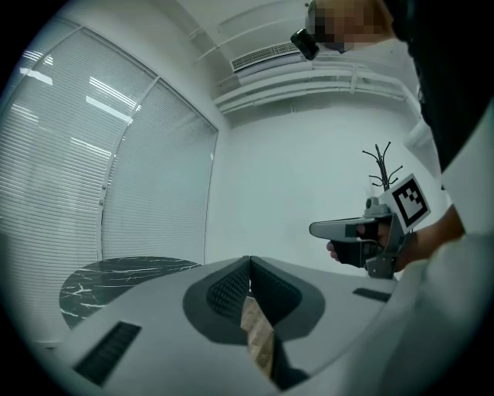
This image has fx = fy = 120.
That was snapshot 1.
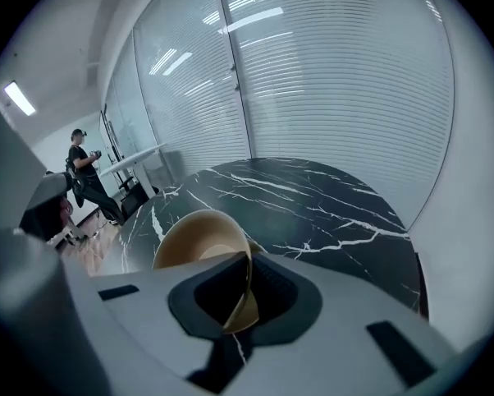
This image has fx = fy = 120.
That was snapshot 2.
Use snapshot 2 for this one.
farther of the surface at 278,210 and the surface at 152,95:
the surface at 152,95
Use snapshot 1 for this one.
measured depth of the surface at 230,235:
1.36 meters
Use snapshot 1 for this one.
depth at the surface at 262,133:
1.55 meters
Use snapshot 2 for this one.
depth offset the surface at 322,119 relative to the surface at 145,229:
0.13 meters
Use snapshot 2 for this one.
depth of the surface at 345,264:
0.15 meters
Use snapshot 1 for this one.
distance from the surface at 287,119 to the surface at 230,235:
1.77 meters
